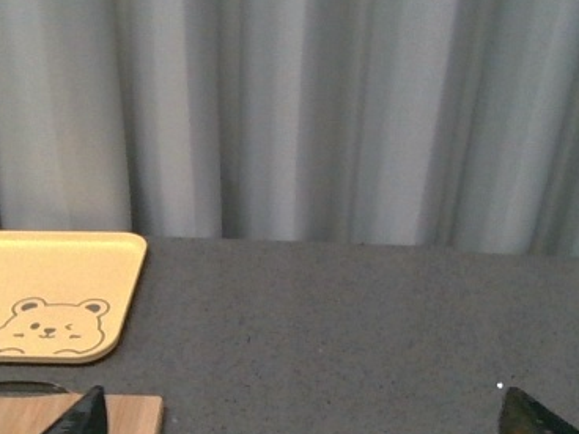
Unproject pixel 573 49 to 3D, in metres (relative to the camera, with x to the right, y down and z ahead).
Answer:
(0.280, -0.165, 0.656)

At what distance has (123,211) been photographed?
0.746 meters

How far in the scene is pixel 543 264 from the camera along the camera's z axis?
72.0 centimetres

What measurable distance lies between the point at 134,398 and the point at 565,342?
39.3 cm

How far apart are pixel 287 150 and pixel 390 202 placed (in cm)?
13.6

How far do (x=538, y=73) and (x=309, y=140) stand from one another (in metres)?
0.243

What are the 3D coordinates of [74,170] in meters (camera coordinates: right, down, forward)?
(-0.244, -0.053, 0.699)

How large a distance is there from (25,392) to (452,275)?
0.448 m

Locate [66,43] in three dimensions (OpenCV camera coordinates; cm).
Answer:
(-22.7, -17.7, 63.5)

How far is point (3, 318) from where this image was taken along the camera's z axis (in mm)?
581

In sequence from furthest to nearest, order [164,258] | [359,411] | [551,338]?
[164,258], [551,338], [359,411]

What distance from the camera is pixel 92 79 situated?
2.176 ft

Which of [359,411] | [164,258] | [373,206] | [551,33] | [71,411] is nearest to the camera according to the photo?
[71,411]

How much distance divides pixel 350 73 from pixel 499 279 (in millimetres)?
276

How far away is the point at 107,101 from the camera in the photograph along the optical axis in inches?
26.95

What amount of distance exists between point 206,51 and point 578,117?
1.340 feet

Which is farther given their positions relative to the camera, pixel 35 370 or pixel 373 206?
pixel 373 206

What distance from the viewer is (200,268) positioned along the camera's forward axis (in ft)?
2.250

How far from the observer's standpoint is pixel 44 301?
0.609 m

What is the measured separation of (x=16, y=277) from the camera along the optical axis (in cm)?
64.7

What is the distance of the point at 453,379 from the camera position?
0.533 m

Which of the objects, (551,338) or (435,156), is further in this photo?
(435,156)

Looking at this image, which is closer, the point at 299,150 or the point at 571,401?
the point at 571,401
